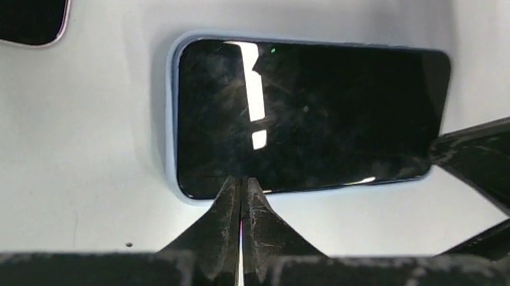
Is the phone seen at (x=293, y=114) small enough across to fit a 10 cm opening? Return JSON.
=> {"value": true}
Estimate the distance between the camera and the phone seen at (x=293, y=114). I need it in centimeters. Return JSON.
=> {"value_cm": 18.5}
